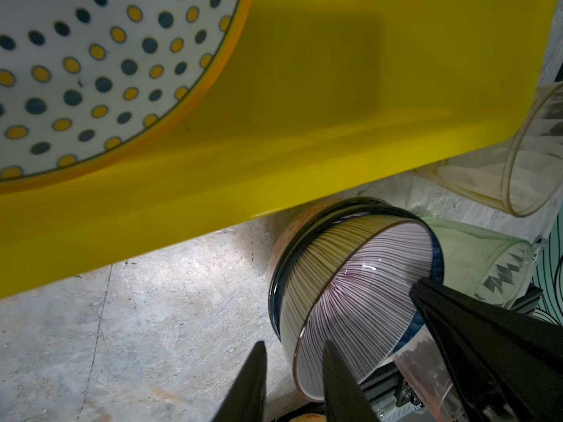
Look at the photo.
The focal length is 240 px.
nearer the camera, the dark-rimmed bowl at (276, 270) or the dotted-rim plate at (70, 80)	dotted-rim plate
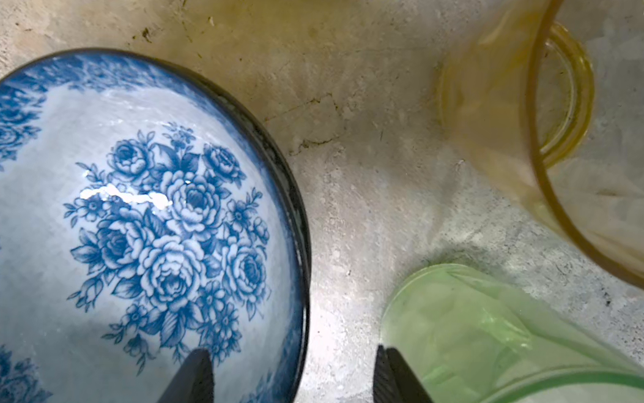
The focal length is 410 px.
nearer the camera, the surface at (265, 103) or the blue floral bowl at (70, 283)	blue floral bowl at (70, 283)
